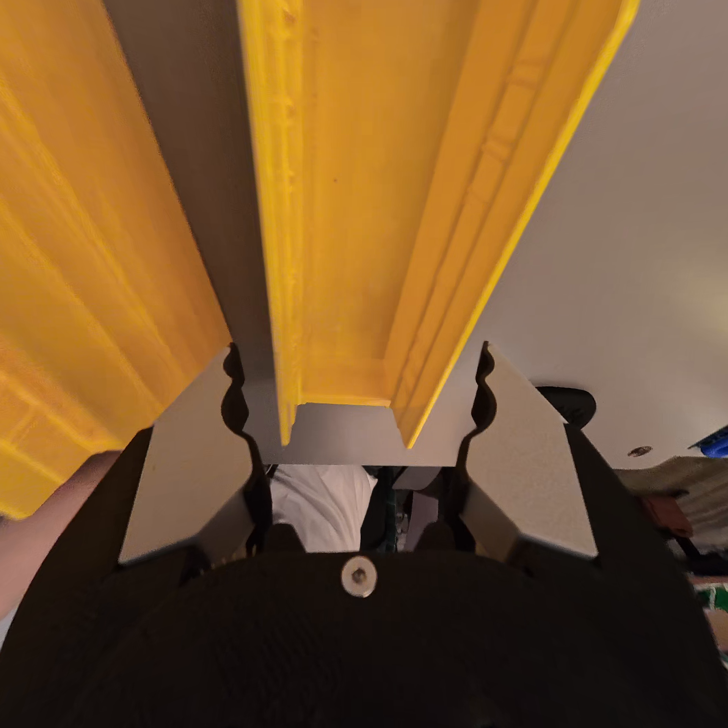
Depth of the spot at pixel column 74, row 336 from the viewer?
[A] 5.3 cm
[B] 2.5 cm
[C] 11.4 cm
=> C
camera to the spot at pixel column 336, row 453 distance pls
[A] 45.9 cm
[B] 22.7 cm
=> A
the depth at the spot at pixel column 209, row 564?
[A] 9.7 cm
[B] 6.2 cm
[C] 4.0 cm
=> B
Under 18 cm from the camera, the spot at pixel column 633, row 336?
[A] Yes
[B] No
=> B
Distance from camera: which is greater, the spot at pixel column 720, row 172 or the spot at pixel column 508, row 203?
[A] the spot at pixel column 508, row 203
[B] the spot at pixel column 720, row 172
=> B
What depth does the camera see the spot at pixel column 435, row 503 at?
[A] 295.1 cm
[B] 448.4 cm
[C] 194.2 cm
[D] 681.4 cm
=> C
